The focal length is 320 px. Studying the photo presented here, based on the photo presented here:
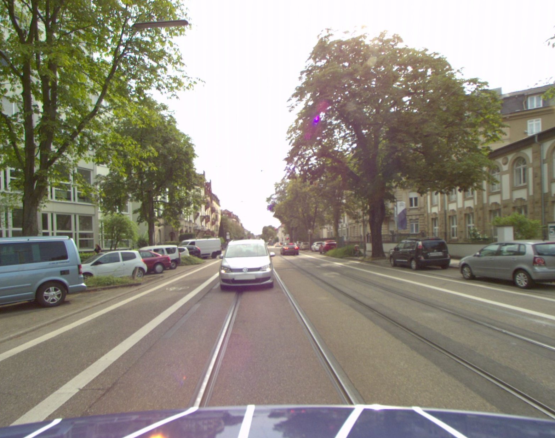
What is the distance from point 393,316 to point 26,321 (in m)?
8.57

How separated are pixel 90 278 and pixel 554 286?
53.1 ft

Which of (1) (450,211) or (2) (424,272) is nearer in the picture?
(2) (424,272)

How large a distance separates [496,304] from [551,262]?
2764mm

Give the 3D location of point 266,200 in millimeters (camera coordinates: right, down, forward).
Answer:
(-2868, -3933, 71310)

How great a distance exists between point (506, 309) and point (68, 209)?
26.4 metres

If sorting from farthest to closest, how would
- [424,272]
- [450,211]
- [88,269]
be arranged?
[450,211], [424,272], [88,269]

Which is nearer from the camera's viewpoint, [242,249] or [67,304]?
[67,304]

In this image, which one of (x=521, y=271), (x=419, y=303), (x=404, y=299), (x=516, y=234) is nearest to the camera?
(x=419, y=303)

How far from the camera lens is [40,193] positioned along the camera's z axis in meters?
10.9

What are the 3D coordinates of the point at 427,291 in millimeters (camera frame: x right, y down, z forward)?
(4534, 2260, 10151)

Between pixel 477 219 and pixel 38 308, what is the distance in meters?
31.7

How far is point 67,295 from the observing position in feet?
27.6

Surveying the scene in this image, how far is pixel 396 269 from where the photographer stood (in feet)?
60.4

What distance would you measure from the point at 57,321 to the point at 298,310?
225 inches

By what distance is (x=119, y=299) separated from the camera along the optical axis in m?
9.85

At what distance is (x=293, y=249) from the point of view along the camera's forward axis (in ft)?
118

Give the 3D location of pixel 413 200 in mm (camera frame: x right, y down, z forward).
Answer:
(21006, -2758, 53222)

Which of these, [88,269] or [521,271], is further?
[88,269]

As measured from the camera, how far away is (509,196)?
2573 centimetres

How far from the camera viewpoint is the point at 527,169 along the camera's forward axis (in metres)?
24.8

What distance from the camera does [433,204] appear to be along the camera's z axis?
3643 centimetres

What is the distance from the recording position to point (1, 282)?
740 centimetres
